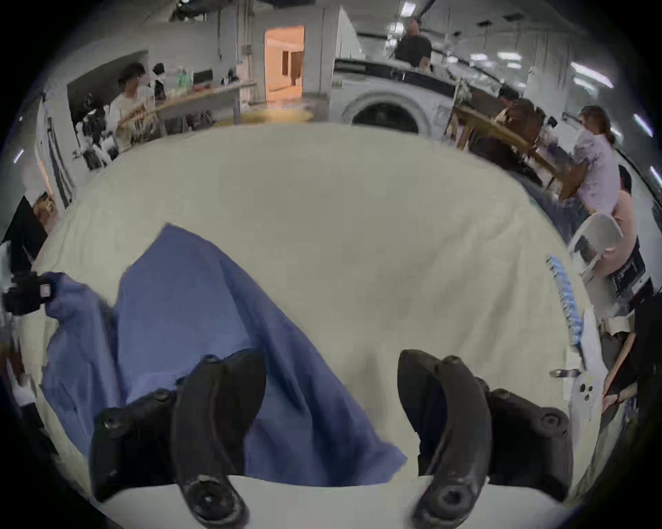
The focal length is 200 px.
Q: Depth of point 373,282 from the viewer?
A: 0.19 m from the camera.
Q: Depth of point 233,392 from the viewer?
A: 0.07 m from the camera.
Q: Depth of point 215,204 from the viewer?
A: 0.25 m from the camera.
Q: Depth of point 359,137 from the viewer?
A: 0.47 m from the camera.
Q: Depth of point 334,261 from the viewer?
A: 0.20 m from the camera.
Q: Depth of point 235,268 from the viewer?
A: 0.17 m from the camera.
